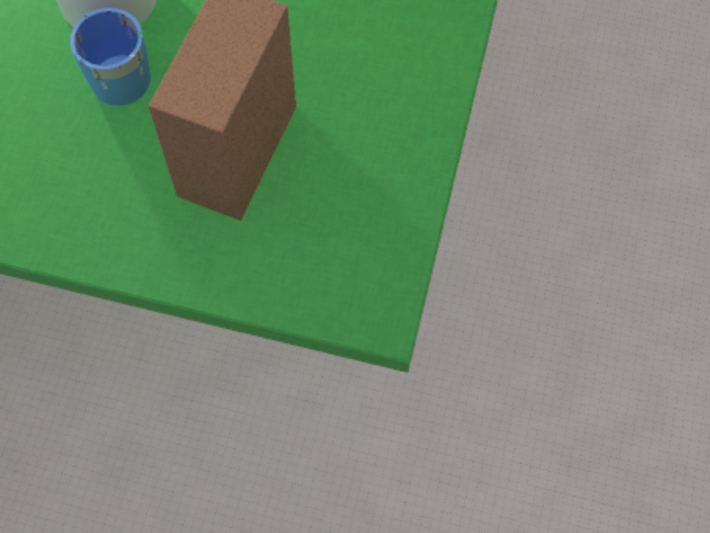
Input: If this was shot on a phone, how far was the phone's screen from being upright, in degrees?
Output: 68 degrees.
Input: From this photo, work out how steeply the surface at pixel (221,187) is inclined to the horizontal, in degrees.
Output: 90 degrees.
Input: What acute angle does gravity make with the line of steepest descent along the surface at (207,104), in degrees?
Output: 90 degrees.
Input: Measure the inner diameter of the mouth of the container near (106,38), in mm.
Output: 57 mm.
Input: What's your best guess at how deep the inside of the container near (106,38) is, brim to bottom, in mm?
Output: 68 mm.
